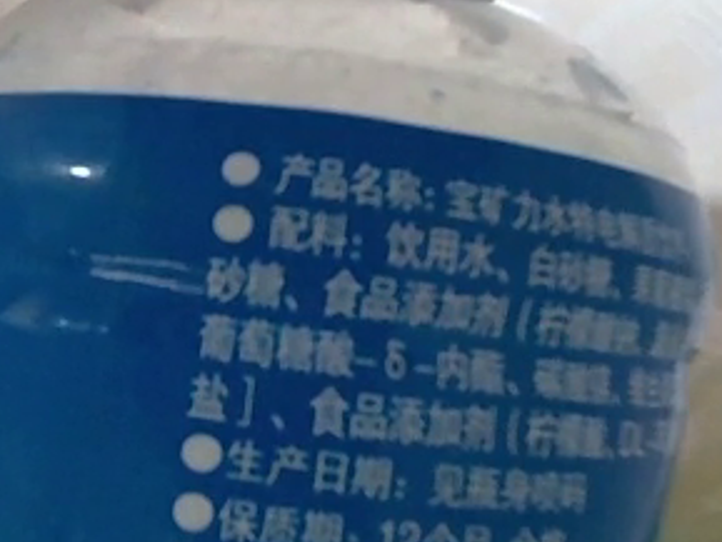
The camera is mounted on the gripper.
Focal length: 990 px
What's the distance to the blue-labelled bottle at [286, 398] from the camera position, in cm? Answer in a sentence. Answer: Relative to the camera, the blue-labelled bottle at [286, 398] sits at a depth of 5.5 centimeters.
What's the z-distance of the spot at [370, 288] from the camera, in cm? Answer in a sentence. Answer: The depth of the spot at [370, 288] is 5.7 centimeters.
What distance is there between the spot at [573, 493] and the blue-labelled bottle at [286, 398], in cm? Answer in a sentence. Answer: The 3D distance between the spot at [573, 493] and the blue-labelled bottle at [286, 398] comes to 2.0 centimeters.
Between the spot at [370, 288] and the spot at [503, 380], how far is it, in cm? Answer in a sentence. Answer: A string stretched from the spot at [503, 380] to the spot at [370, 288] would measure 1.0 centimeters.
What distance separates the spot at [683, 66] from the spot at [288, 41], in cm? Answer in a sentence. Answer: distance from the spot at [683, 66] to the spot at [288, 41] is roughly 31.7 centimeters
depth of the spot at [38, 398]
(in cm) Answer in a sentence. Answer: From the viewpoint of this photo, the spot at [38, 398] is 5.6 centimeters away.
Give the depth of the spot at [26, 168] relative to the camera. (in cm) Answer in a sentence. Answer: From the viewpoint of this photo, the spot at [26, 168] is 5.8 centimeters away.
